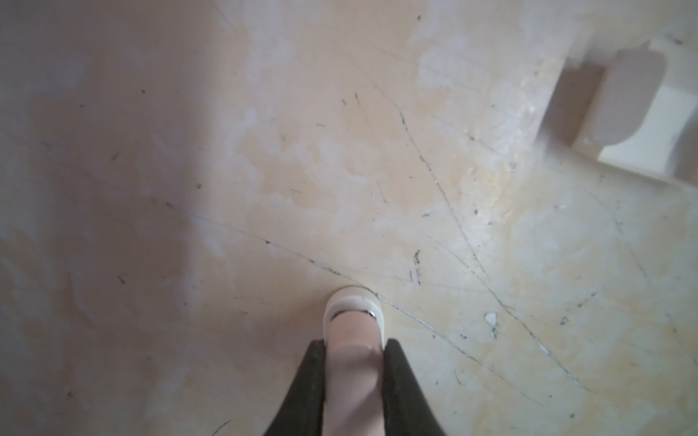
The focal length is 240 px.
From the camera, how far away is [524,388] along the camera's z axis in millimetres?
130

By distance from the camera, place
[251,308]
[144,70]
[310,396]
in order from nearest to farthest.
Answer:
[310,396], [144,70], [251,308]

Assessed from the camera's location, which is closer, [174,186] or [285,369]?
[174,186]

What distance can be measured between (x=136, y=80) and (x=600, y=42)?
17.1 cm

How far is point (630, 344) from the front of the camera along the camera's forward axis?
0.123 metres

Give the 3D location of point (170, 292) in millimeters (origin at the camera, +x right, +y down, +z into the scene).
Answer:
(-85, 33, 114)

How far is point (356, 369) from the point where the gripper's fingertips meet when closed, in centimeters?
1.2

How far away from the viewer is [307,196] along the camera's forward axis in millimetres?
103

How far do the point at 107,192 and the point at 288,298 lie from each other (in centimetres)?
8.6

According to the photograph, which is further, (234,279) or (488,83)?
(234,279)

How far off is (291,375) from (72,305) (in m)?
0.108

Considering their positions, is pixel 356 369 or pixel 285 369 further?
pixel 285 369

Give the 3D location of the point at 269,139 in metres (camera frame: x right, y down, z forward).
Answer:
(-0.034, -0.028, 0.097)

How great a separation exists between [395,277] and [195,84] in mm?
109

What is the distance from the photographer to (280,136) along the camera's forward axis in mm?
97

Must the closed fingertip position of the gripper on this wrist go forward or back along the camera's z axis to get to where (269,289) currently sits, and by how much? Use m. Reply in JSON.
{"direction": "forward", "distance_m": 0.020}

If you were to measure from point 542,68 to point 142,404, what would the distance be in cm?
23.7

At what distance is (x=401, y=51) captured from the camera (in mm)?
90

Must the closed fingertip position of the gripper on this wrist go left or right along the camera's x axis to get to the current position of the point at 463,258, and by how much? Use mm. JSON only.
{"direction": "right", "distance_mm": 50}

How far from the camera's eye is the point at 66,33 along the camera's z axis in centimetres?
8.8

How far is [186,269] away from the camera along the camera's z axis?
0.111 m

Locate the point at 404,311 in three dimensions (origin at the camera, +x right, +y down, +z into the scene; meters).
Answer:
(0.024, 0.043, 0.117)

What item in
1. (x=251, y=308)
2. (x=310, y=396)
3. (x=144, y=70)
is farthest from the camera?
(x=251, y=308)

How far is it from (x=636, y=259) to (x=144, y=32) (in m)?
0.219

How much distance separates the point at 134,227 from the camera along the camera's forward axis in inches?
4.18

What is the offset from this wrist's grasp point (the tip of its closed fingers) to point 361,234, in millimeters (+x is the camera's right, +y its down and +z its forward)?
(4, -43, 13)

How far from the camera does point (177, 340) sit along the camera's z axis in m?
0.121
